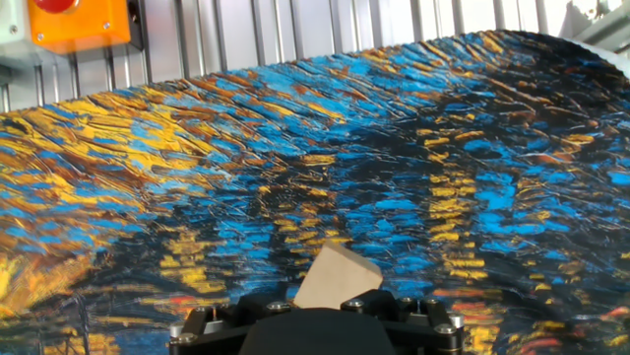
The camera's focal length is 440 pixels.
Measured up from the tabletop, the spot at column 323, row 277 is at 0.059 meters.
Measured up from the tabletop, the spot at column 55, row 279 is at 0.000 meters.
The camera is 0.451 meters above the tabletop.
